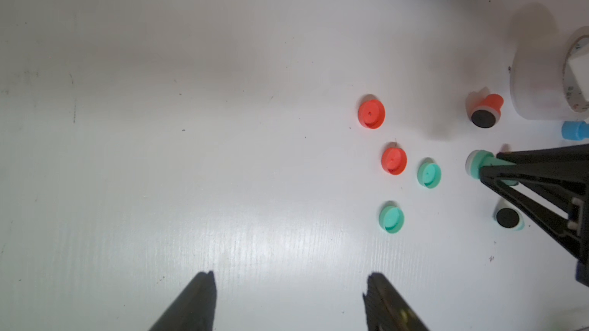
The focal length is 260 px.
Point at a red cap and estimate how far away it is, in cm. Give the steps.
Position in the image: (372, 111)
Endpoints: (371, 100), (371, 128)
Span in pixels = 128 − 100 = 28 px
Actual span ≈ 2.6 cm
Depth = focal length × actual span / span in pixels = 260 × 2.6 / 28 = 24.1 cm
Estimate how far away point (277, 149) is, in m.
0.226
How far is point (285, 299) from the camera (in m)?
0.242
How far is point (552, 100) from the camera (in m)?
0.286
